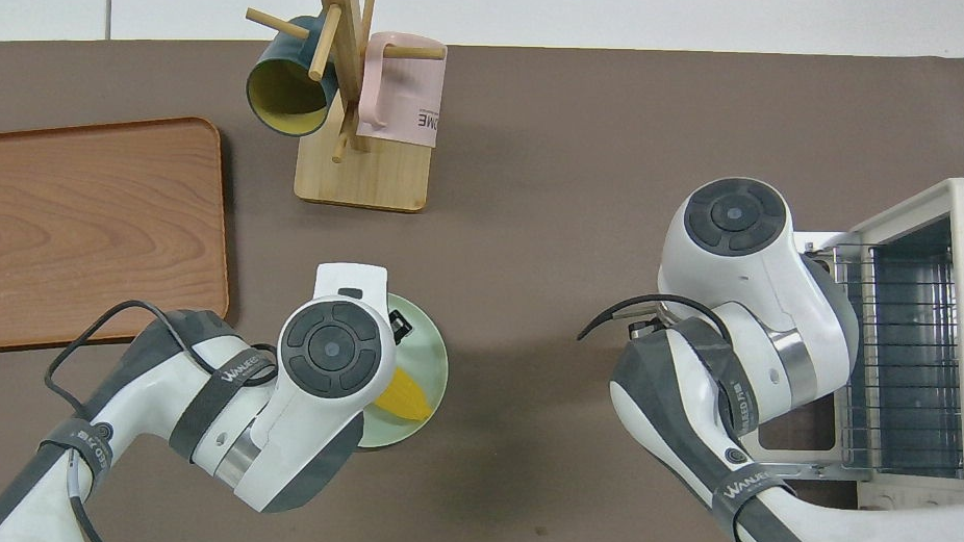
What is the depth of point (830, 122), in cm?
88.2
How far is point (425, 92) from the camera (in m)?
0.685
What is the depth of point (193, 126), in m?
0.872
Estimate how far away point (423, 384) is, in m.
0.829
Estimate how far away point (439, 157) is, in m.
0.877
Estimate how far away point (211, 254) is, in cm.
85.3
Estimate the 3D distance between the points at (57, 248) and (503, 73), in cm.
58.2
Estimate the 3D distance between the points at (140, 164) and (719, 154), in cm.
71.1
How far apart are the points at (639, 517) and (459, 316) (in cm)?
31.8
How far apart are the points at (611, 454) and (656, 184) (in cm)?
33.5
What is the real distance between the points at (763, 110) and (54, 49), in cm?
88.2
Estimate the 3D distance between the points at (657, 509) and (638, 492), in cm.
2.9
